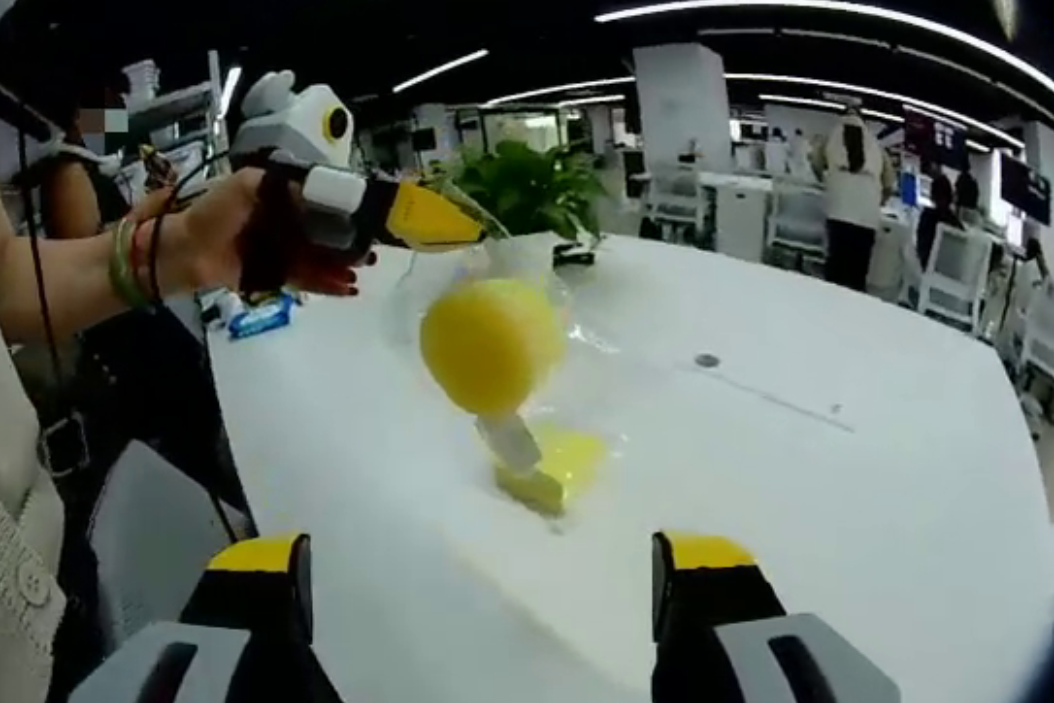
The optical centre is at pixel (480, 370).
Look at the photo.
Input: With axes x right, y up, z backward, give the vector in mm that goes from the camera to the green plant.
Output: (118, 328, -750)
